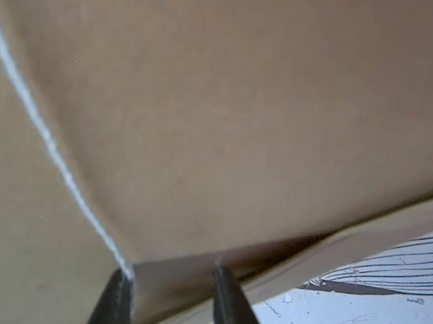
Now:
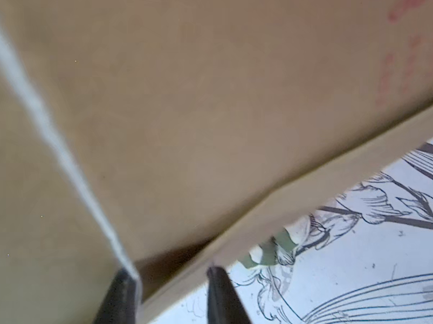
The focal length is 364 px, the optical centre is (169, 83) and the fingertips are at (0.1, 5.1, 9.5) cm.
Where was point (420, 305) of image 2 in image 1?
[429, 265]
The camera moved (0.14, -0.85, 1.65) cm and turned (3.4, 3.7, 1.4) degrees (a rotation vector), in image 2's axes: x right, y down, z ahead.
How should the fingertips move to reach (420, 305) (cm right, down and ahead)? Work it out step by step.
Same point in image 1: (429, 265)
Lens distortion: small
Corrected for the turn = (429, 265) rotated by (-3.4, -3.7, -1.4) degrees = (407, 278)
Parallax in y = 278 - 305 = -27 px
Pixels from centre = 278 - 83 = 195 px
Depth = (focal length * move down - pixels from centre * move ahead) / parallax = (364 * (-0.85) - 195 * 1.65) / (-27) = (-309.4 - 321.75) / (-27) = -631.15 / (-27) = 23.4 cm
Right of the camera: about 16.2 cm
Down from the camera: about 13.4 cm
Offset = (right, down, depth) - fingertips = (16.2, 13.4, 23.4) - (0.1, 5.1, 9.5) = (16.1, 8.3, 13.9) cm
Would the fingertips close on that exact spot? no
